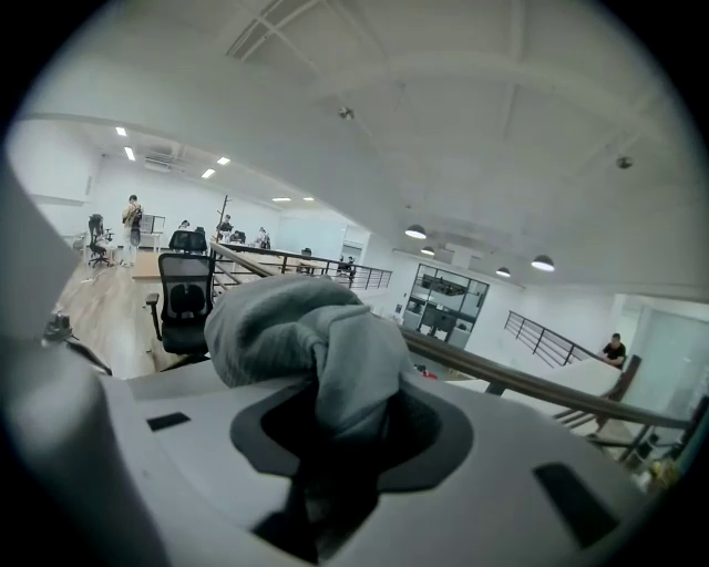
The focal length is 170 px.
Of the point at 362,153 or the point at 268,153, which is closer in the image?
the point at 268,153

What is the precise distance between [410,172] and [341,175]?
1491 mm

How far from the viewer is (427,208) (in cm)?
421.6

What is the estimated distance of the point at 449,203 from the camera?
3.656 metres

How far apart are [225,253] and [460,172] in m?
4.071

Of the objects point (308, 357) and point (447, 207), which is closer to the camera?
point (308, 357)

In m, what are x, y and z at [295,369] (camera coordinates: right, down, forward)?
(-0.038, 0.051, 0.094)

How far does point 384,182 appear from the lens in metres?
3.711

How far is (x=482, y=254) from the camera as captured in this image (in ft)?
15.734

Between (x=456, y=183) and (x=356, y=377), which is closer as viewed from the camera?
(x=356, y=377)

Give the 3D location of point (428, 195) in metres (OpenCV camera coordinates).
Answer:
(1.775, -2.274, 3.656)

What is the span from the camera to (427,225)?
201.27 inches

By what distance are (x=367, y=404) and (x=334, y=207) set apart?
3.722 meters

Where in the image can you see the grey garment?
(310,333)

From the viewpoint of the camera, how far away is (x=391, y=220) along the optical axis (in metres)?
5.056

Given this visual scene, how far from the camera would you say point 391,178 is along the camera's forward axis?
3486 mm

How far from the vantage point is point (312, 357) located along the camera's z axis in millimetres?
92

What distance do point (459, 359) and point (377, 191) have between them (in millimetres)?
4168
